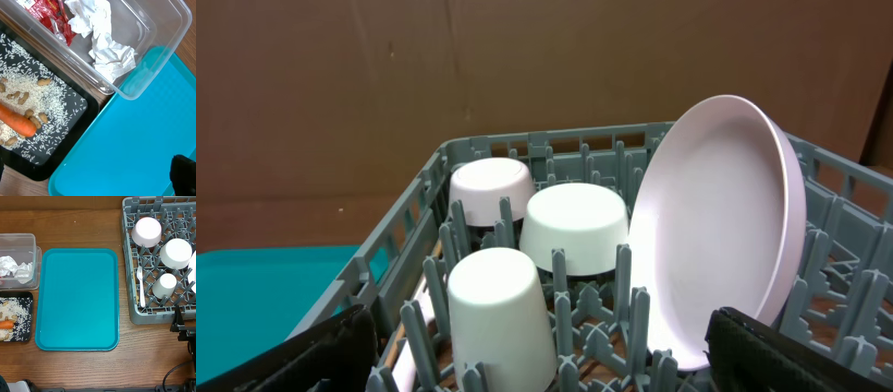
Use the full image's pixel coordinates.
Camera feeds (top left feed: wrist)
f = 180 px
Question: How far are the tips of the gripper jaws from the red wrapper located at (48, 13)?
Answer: I estimate 28 centimeters.

